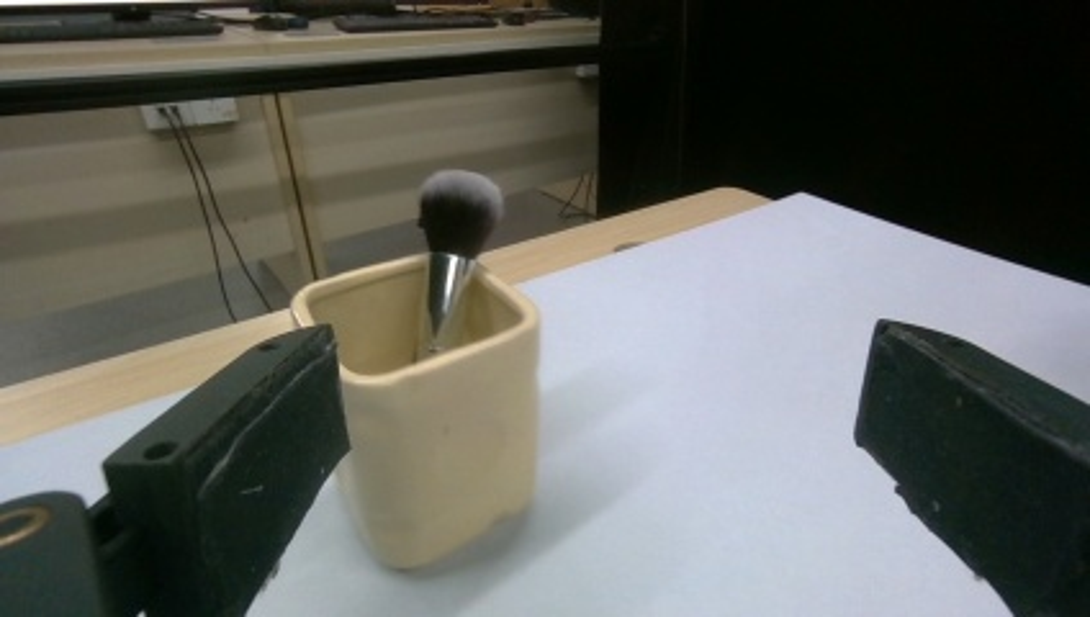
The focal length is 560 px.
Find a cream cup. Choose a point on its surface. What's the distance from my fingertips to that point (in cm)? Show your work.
Where the fingertips would meet: at (593, 344), depth ~ 11.4 cm
Cream cup: at (433, 425), depth ~ 20.0 cm
Forward = object depth - fingertip depth = 20.0 - 11.4 = 8.6 cm
Right of the fingertips ~ -5.0 cm
Down from the fingertips ~ 3.5 cm
Total distance = sqrt(forward**2 + right**2 + down**2) = sqrt(8.6**2 + (-5.0)**2 + 3.5**2) = 10.5 cm
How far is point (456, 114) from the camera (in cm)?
153.8
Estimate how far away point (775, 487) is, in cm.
28.6
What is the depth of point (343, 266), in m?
1.661
